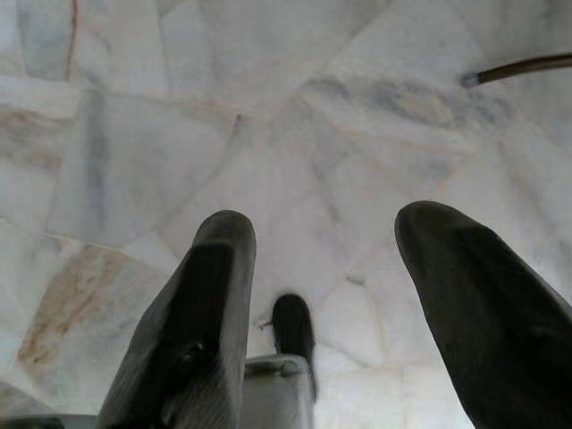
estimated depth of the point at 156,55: 29 inches.
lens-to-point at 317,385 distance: 25 inches.
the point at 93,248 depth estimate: 27 inches.
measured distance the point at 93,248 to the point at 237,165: 13 inches.
